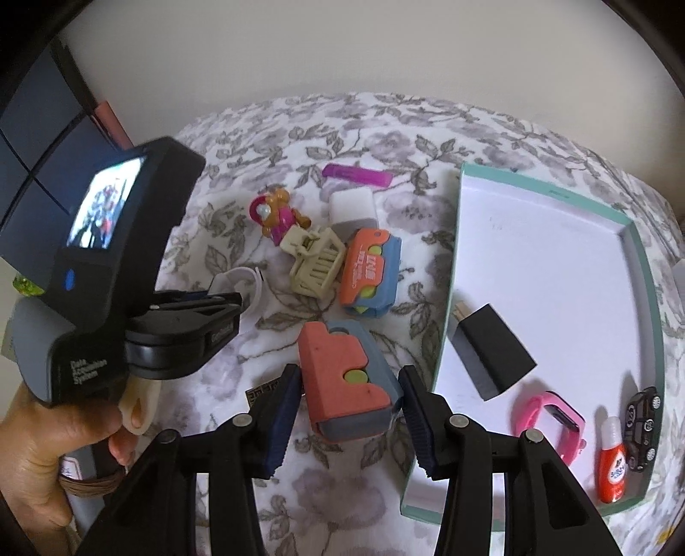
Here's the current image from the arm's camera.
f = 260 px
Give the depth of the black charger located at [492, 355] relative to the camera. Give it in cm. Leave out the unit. 13.0
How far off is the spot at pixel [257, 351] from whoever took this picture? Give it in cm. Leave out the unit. 20.4
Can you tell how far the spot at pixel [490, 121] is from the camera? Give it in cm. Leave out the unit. 29.1
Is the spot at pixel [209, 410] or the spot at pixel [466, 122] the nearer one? spot at pixel [209, 410]
